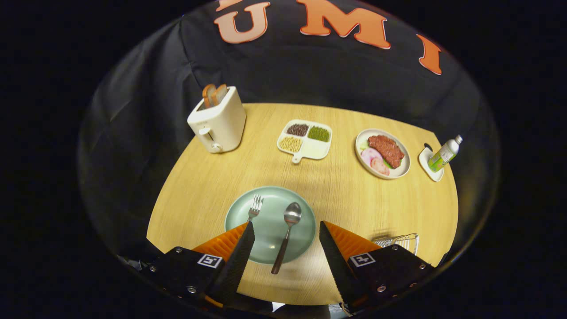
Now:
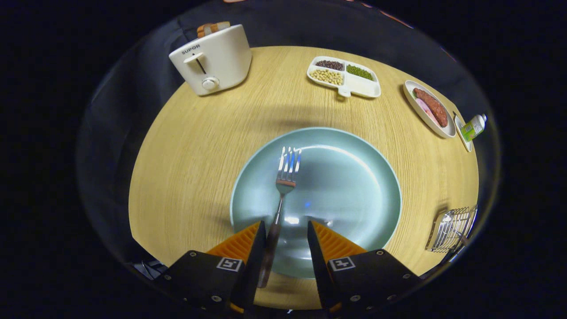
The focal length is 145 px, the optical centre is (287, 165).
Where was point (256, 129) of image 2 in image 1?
[242, 183]
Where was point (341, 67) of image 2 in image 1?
[305, 131]
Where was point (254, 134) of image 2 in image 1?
[241, 186]
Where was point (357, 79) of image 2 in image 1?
[312, 143]
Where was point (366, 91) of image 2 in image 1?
[315, 154]
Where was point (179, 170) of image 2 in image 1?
[196, 201]
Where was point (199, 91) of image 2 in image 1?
[210, 150]
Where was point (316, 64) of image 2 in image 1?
[287, 130]
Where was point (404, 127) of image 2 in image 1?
[343, 178]
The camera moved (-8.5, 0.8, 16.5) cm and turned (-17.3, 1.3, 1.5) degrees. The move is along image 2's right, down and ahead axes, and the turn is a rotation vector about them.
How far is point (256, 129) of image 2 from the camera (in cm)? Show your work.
Match in image 1: (242, 183)
Lens distortion: too large to triangulate
Depth ≈ 21.7 cm
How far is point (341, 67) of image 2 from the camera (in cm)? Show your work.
Match in image 1: (305, 131)
Lens distortion: too large to triangulate
Depth ≈ 25.3 cm
